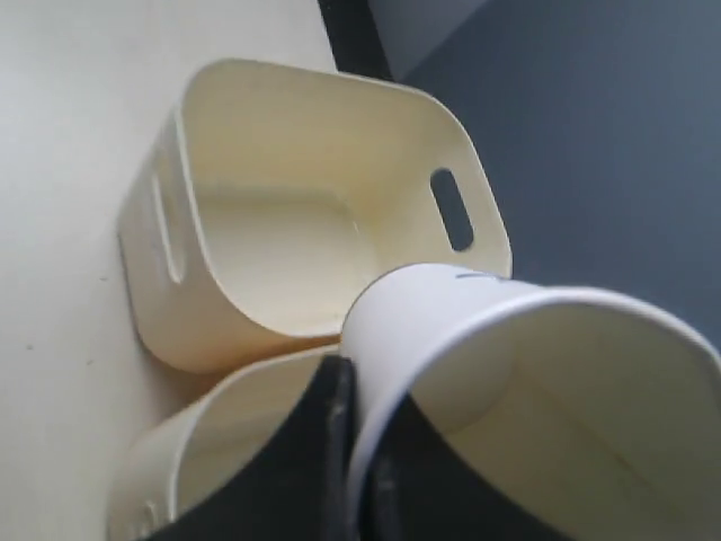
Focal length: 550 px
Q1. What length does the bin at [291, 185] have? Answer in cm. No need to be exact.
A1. 27

